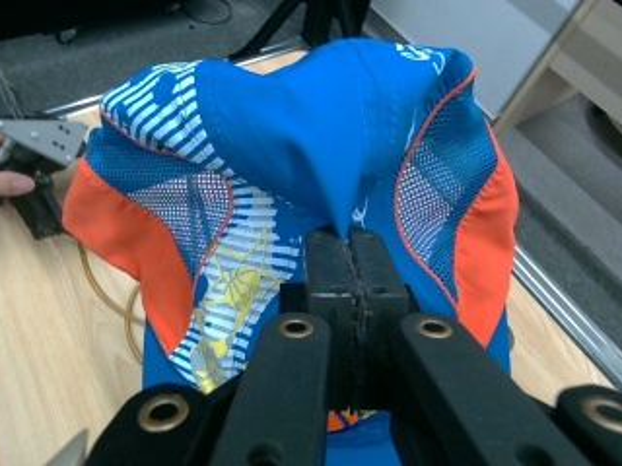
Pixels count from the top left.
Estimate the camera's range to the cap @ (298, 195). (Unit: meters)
0.122

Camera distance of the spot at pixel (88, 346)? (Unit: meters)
0.430

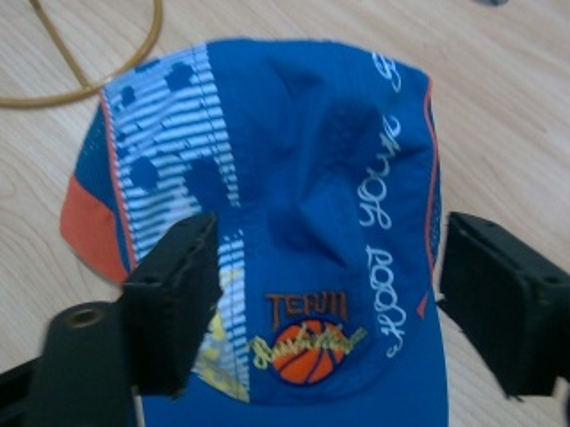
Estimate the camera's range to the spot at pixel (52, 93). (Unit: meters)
0.243

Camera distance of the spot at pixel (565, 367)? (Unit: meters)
0.067

